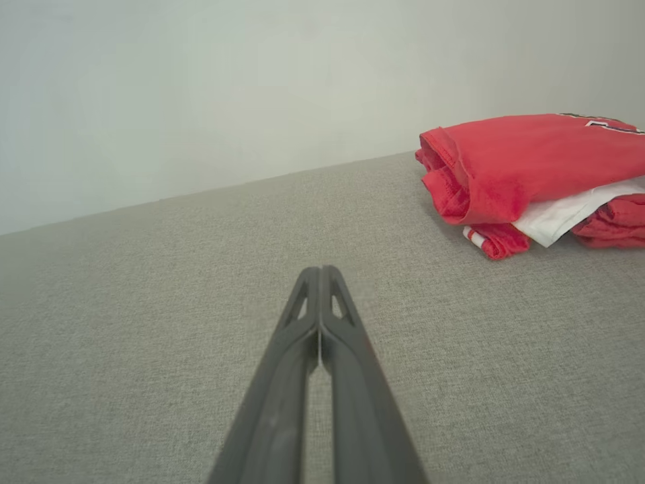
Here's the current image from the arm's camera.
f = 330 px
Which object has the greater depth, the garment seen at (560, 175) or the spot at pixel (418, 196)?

spot at pixel (418, 196)

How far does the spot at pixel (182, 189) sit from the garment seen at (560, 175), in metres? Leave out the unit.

0.603

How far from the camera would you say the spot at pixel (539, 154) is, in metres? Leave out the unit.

0.237

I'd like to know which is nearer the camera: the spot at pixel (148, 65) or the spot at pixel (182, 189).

spot at pixel (148, 65)

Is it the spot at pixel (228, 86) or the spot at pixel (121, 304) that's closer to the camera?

spot at pixel (121, 304)

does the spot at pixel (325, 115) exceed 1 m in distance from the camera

Nope.

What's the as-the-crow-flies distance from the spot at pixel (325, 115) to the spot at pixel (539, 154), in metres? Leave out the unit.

0.406

